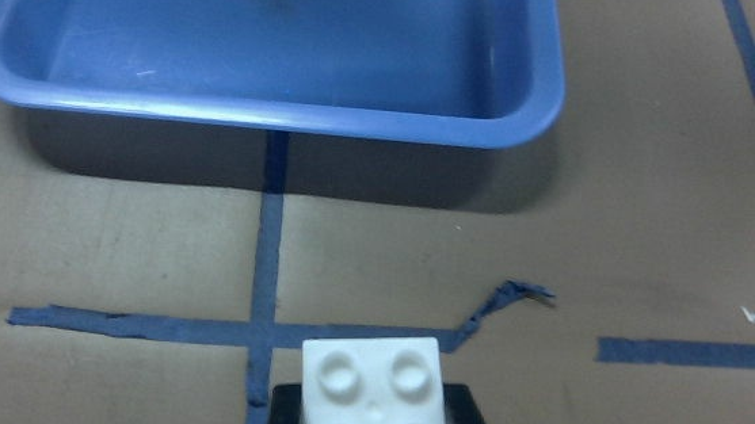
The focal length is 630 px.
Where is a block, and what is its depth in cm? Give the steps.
Position in the image: (373, 401)
Endpoints: (303, 414), (444, 411)
Apparent span = sqrt((444 - 303)^2 + (414 - 411)^2) = 141 px
Actual span: about 3.2 cm
Distance = focal length * actual span / apparent span = 630 * 3.2 / 141 = 14.3 cm
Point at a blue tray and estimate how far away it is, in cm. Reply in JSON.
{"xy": [385, 11], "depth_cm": 33.3}
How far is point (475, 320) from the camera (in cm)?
25.6
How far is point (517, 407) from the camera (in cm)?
24.3
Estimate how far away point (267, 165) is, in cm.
28.9
